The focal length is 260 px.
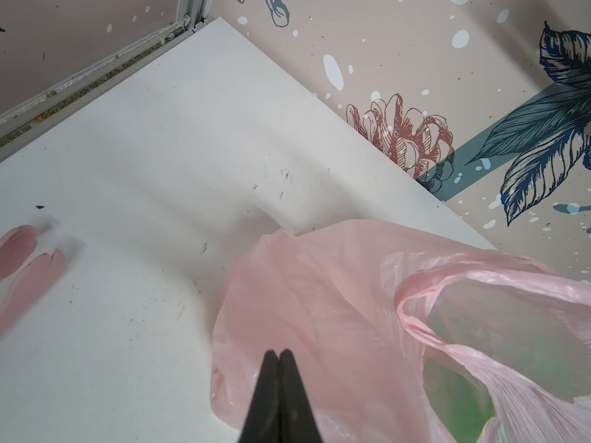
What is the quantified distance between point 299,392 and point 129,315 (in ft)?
0.688

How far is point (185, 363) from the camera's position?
231mm

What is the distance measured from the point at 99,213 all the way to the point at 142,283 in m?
0.076

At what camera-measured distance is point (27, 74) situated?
0.265 metres

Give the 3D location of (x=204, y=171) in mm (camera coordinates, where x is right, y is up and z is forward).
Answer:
(-114, 59, 317)

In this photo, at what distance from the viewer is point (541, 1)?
0.370 metres

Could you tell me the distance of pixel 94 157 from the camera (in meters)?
0.255

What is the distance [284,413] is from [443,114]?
0.561m

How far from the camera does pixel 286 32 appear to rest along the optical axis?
0.467 metres

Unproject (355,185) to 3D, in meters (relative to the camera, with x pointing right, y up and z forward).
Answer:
(0.103, 0.059, 0.468)

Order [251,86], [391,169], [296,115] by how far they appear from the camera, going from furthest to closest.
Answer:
[391,169] → [296,115] → [251,86]

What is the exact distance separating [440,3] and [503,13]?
8.6 cm

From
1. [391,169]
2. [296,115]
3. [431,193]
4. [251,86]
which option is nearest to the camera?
[251,86]

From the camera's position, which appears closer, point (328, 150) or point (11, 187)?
point (11, 187)

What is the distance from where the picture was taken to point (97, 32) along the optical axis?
32.1 centimetres

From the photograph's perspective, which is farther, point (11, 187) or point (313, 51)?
point (313, 51)

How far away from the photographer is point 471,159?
546 millimetres

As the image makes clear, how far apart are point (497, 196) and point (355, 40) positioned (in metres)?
0.425

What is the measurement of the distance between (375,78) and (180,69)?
33.9cm

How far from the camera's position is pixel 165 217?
0.270 m

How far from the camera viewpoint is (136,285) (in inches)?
9.14

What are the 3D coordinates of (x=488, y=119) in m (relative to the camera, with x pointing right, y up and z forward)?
(0.341, 0.171, 0.488)

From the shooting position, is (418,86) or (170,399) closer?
(170,399)
